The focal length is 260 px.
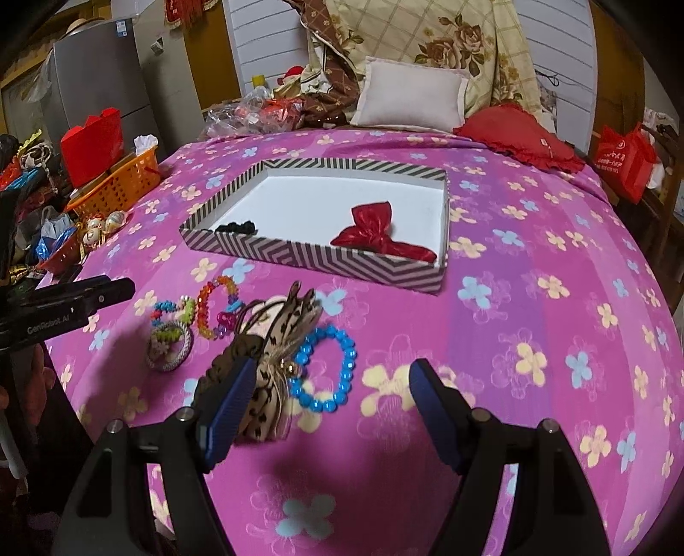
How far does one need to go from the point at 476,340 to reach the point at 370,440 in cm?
11.8

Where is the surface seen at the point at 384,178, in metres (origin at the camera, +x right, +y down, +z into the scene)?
(0.086, -0.181, 0.382)

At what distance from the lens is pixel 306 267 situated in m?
0.267

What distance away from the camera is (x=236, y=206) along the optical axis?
39.1 centimetres

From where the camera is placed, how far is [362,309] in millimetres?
228

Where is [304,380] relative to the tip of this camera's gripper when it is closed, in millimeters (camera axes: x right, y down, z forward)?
(-21, 30, 60)

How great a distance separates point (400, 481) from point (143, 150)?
0.859 m

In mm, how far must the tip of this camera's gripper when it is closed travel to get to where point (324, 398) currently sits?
63

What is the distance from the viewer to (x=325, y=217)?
13.02 inches

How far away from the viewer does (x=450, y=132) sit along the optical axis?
2.252 ft

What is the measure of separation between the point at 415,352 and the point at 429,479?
9.8 centimetres

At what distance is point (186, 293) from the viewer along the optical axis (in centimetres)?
27.2

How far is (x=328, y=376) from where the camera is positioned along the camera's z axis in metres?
0.190

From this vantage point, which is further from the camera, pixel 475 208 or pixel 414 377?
pixel 475 208

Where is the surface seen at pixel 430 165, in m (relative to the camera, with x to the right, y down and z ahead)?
(0.193, -0.243, 0.434)

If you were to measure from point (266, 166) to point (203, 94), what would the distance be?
51.01 inches

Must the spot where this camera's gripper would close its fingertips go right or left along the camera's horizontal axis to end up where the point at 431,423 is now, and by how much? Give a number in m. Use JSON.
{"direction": "right", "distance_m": 0.036}

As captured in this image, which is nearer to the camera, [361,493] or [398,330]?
[361,493]

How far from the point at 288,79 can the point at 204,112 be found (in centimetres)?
67.1

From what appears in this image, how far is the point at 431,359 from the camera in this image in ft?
0.614

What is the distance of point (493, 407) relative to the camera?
0.151 meters

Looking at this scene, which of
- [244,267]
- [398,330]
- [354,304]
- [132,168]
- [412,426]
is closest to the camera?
[412,426]

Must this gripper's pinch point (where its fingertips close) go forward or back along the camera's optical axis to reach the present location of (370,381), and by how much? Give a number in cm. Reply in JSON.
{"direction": "forward", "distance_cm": 5.3}

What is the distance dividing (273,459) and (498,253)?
302 mm

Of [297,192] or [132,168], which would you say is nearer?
[297,192]

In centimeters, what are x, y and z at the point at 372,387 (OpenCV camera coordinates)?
(3.1, 6.9, 17.9)

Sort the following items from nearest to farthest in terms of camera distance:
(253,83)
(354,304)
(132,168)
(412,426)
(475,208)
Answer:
1. (412,426)
2. (354,304)
3. (475,208)
4. (132,168)
5. (253,83)
